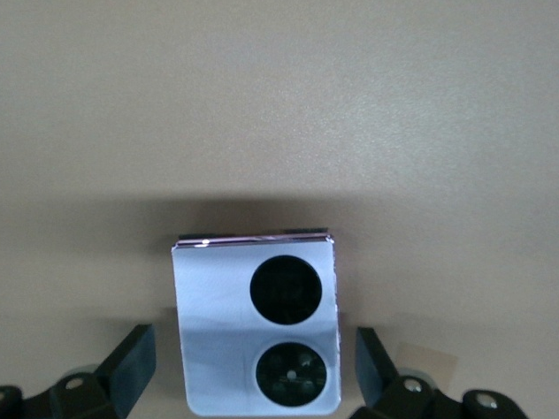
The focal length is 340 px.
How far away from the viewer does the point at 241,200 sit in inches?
6.61

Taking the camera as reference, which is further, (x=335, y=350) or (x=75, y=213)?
(x=75, y=213)

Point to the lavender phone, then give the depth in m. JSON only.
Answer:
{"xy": [256, 325], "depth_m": 0.153}

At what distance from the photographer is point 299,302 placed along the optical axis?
15.0 cm

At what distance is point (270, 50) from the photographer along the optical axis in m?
0.160

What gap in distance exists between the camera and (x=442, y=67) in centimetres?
15.6

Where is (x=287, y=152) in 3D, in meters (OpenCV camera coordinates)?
(0.004, -0.027, 0.164)

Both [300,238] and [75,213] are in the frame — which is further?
[75,213]

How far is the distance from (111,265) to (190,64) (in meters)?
0.109

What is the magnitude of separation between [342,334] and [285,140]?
10.1 cm

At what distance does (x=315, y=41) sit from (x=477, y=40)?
0.073 m

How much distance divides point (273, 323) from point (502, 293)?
11.1 centimetres

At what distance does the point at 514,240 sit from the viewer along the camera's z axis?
0.161m

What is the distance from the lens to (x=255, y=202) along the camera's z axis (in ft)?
0.550

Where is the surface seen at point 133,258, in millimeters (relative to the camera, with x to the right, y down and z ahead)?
(-75, 25, 174)

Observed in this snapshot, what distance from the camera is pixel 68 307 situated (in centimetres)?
17.9

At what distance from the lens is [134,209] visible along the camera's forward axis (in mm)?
172
